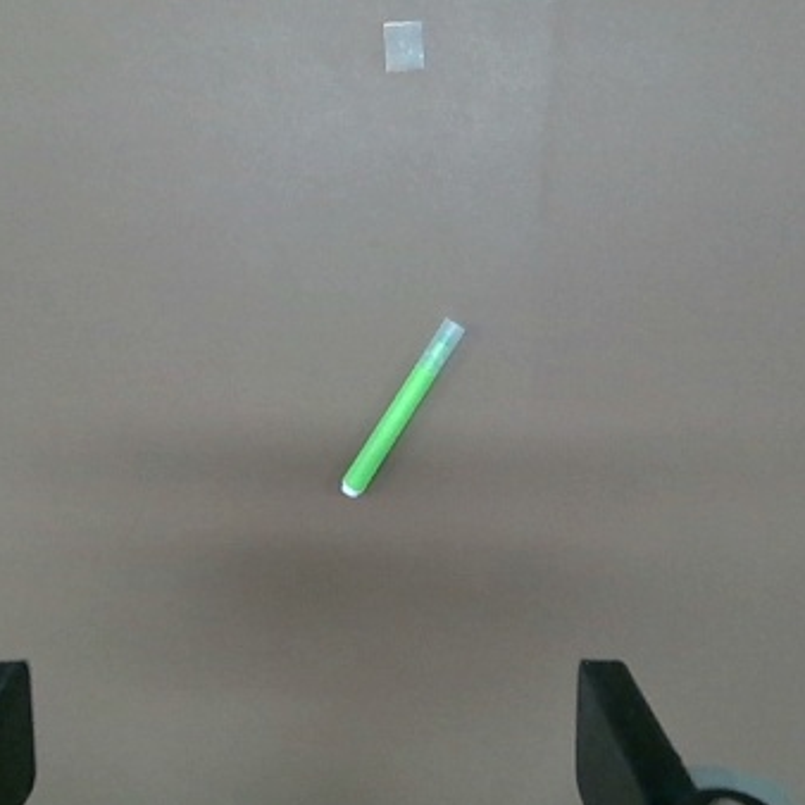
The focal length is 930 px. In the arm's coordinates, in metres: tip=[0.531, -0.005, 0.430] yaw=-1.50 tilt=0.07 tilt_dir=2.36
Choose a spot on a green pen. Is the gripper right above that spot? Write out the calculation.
Green pen: at (448, 334)
Spot straight below the gripper: (384, 337)
Error right in the image ≈ 0.041 m
Error up in the image ≈ 0.002 m
Image right, in the arm's axes = (cos(yaw), sin(yaw)) = (cos(-1.50), sin(-1.50)) = (0.071, -0.997)
Image up, in the arm's axes = (-sin(yaw), cos(yaw)) = (0.997, 0.071)
Move = error right · image right + error up · image up = 0.041 · (0.071, -0.997) + 0.002 · (0.997, 0.071) = (0.005, -0.041) m
Goal = tip + move = (0.531, -0.005) + (0.005, -0.041) = (0.536, -0.046) m
Length of the move = √(0.005² + (-0.041)²) = 0.041 m
Lined up (within 0.02 m)? 0.041 ≥ 0.02, so no
